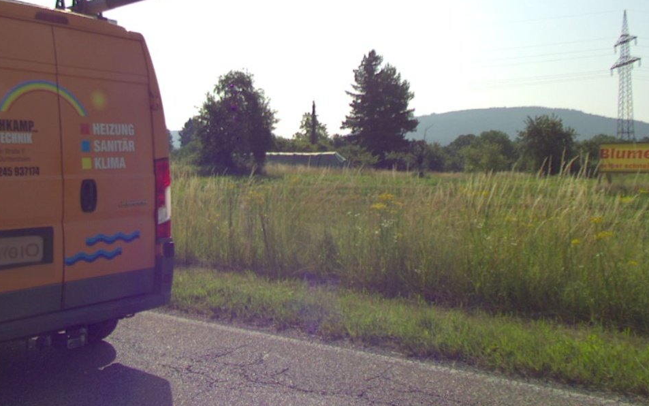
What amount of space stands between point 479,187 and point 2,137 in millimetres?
5596

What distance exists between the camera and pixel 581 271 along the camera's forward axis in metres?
6.59

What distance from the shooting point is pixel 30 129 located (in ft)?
9.67

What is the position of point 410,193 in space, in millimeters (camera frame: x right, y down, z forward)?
(894, -113, 7403)

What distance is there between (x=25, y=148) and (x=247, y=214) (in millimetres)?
1681

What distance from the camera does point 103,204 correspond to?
3.33 m

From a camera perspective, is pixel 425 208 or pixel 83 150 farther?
pixel 425 208

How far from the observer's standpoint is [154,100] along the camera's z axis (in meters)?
3.62

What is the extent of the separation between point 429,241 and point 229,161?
4.23 meters

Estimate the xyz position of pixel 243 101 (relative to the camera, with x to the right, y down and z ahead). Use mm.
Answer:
(-526, -635, 4325)

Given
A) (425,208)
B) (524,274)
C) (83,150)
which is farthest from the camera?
(425,208)

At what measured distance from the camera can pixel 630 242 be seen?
21.4ft

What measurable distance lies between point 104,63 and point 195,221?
105 cm

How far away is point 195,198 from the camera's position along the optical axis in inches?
153

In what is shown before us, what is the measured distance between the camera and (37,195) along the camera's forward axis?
3.07 meters

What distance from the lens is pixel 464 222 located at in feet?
25.8

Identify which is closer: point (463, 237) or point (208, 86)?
point (208, 86)

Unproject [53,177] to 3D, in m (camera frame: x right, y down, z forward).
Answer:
(-1.28, -0.11, 3.08)

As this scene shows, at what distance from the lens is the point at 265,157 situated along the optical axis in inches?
175

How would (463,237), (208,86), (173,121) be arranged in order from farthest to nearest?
1. (463,237)
2. (208,86)
3. (173,121)

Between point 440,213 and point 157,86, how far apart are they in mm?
5185

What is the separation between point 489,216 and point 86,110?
474 cm

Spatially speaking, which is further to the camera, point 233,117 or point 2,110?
point 233,117
